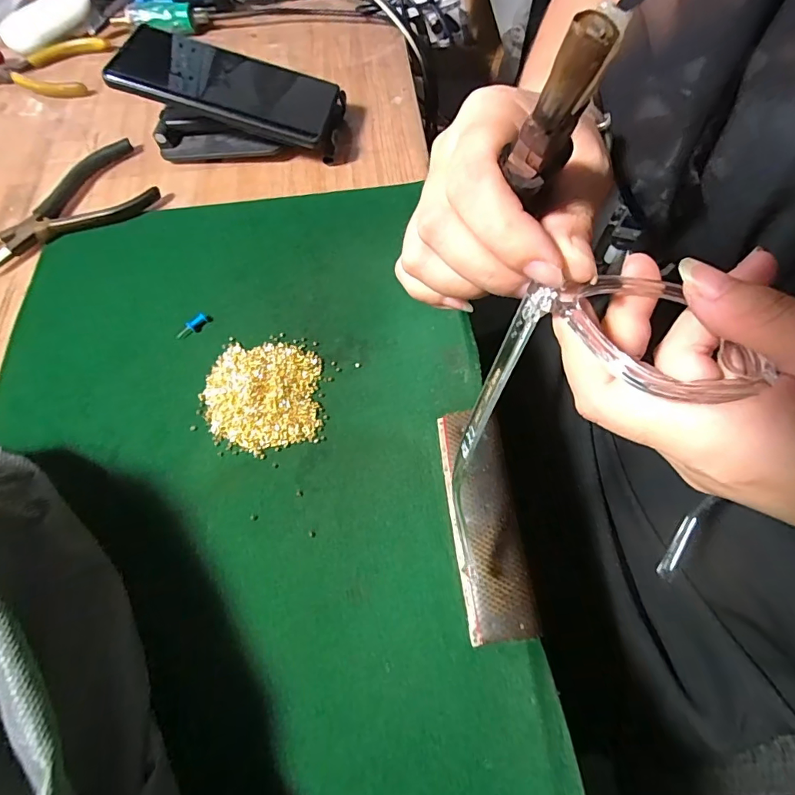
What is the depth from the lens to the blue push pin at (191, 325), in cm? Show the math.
Opposite edges: (177, 338), (208, 315)
Actual size parallel to the image plane ≈ 2.6 cm
Apparent size = √((208 - 177)² + (338 - 315)²) = 39 px
Focal length ≈ 460 px
Distance = focal length · actual size / apparent size = 460 · 2.6 / 39 = 30.7 cm
